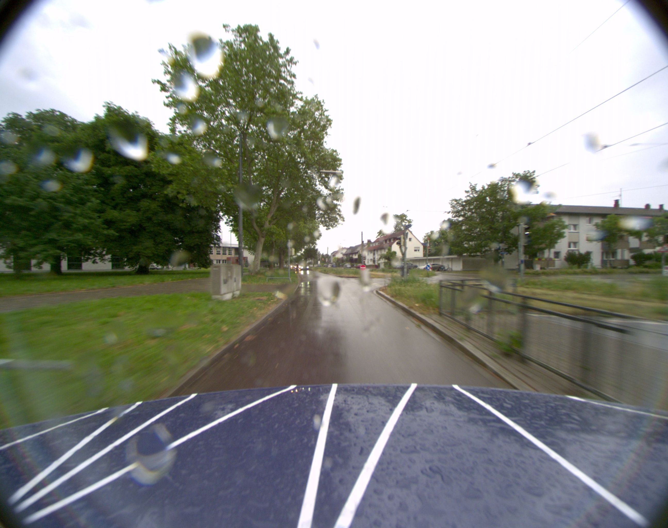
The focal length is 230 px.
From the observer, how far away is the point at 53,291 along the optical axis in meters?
9.12

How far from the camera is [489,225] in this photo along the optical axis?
31045 millimetres

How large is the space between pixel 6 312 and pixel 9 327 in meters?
2.78

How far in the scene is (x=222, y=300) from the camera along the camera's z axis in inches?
338

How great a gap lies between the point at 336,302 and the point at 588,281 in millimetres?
11798

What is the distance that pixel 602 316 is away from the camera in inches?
259

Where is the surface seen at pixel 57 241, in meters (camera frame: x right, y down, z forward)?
(-15.02, -1.34, 12.68)

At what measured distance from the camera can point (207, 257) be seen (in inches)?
1070

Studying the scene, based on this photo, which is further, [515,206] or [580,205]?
[580,205]

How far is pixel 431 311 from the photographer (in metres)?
6.96

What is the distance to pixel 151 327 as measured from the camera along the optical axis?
521cm

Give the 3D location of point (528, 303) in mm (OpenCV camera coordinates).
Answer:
(7002, 1328, 8506)

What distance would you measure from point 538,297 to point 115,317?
560 inches

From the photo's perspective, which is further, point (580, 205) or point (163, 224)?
point (580, 205)

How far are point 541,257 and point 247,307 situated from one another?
41903 millimetres

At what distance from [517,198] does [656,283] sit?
25.5 m

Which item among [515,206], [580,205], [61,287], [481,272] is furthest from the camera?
[580,205]

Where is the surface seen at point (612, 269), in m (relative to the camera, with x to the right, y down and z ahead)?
(36.51, 0.36, 30.85)

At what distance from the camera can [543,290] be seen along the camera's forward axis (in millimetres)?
12101

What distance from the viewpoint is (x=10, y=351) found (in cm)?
383

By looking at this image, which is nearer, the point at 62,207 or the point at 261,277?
the point at 62,207

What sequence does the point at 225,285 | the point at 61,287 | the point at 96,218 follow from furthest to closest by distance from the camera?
the point at 96,218 → the point at 61,287 → the point at 225,285

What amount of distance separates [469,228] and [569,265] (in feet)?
41.7
